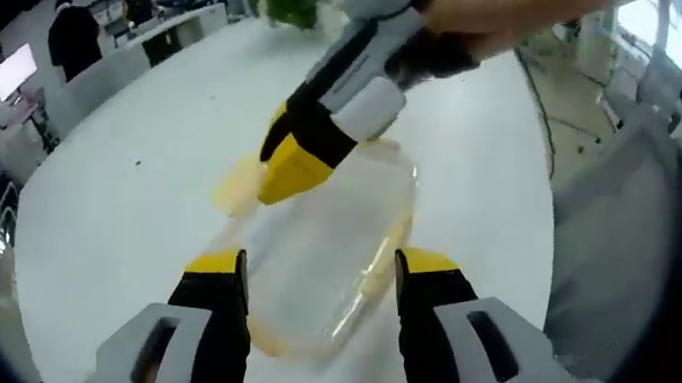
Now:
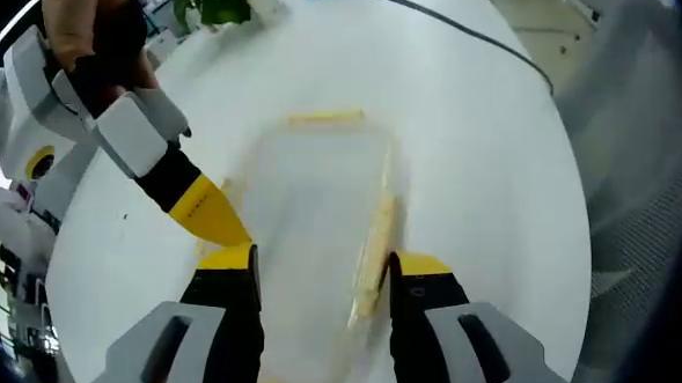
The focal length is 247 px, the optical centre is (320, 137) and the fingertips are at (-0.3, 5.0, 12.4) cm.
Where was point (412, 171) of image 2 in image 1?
[416, 212]
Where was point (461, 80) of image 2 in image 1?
[484, 145]
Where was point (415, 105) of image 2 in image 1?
[441, 155]
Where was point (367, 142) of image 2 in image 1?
[394, 173]
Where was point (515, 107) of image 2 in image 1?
[521, 182]
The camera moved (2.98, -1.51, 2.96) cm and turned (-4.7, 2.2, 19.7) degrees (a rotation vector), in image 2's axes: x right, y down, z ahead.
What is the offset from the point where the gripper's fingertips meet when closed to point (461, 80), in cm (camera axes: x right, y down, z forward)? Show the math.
Same point in image 1: (484, 145)
Lens distortion: too large to triangulate
Estimated depth ≈ 23.8 cm
Right of the camera ≈ 15.7 cm
Down from the camera ≈ -6.3 cm
Offset = (right, down, depth) − fingertips = (15.7, -6.3, 23.8) − (-0.3, 5.0, 12.4) = (16.0, -11.3, 11.4) cm
Between the fingers? no
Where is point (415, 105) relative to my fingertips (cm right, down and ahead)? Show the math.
Same point in image 1: (441, 155)
Lens distortion: too large to triangulate
Estimated depth ≈ 24.1 cm
Right of the camera ≈ 9.7 cm
Down from the camera ≈ -3.2 cm
Offset = (right, down, depth) − fingertips = (9.7, -3.2, 24.1) − (-0.3, 5.0, 12.4) = (10.0, -8.2, 11.7) cm
Between the fingers? no
